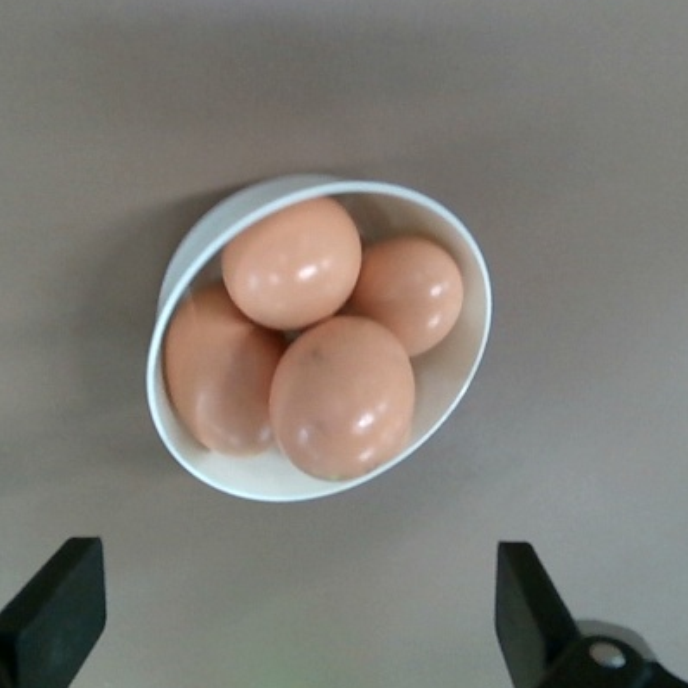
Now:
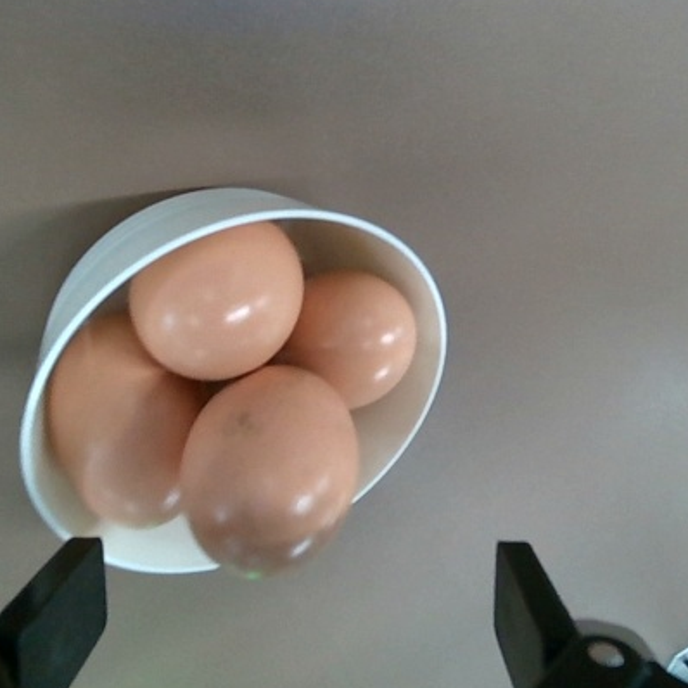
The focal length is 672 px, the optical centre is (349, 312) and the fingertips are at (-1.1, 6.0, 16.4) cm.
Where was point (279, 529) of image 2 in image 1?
[347, 439]
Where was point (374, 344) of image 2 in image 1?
[425, 296]
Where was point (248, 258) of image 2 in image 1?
[312, 227]
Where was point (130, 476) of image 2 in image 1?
[231, 413]
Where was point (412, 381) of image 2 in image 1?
[464, 331]
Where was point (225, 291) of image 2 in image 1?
[296, 254]
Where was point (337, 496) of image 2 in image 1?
[396, 416]
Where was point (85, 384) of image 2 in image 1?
[191, 339]
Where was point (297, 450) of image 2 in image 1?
[359, 374]
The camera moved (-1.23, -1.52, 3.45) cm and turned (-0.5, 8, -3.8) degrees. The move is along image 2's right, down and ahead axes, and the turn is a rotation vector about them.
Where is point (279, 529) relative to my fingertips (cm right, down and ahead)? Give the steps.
Same point in image 1: (347, 439)
Lens distortion: small
Corrected for the turn = (347, 439) rotated by (0.5, -8, 3.8) degrees = (244, 431)
Shift in y = 431 - 529 = -98 px
Pixels from centre = 431 - 312 = 119 px
Depth = (focal length * move down - pixels from centre * move ahead) / shift = (672 * (-1.52) - 119 * 3.45) / (-98) = (-1021.44 - 410.55) / (-98) = -1431.99 / (-98) = 14.6 cm
Right of the camera = (x - centre x) * depth / focal length = (279 - 349) * 14.6 / 672 = -1.5 cm
Down from the camera = (y - centre y) * depth / focal length = (529 - 312) * 14.6 / 672 = 4.7 cm
From the fingertips = (right, down, depth) - fingertips = (-1.5, 4.7, 14.6) - (-1.1, 6.0, 16.4) = (-0.4, -1.3, -1.8) cm
Between the fingers? maybe
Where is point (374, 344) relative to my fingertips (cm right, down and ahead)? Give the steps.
Same point in image 1: (425, 296)
Lens distortion: small
Corrected for the turn = (425, 296) rotated by (0.5, -8, 3.8) degrees = (332, 292)
Shift in y = 292 - 344 = -52 px
Pixels from centre = 292 - 312 = -20 px
Depth = (focal length * move down - pixels from centre * move ahead) / shift = (672 * (-1.52) - (-20) * 3.45) / (-52) = (-1021.44 - (-69)) / (-52) = -952.44 / (-52) = 18.3 cm
Right of the camera = (x - centre x) * depth / focal length = (374 - 349) * 18.3 / 672 = 0.7 cm
Down from the camera = (y - centre y) * depth / focal length = (344 - 312) * 18.3 / 672 = 0.9 cm
From the fingertips = (right, down, depth) - fingertips = (0.7, 0.9, 18.3) - (-1.1, 6.0, 16.4) = (1.8, -5.1, 1.9) cm
Between the fingers? no
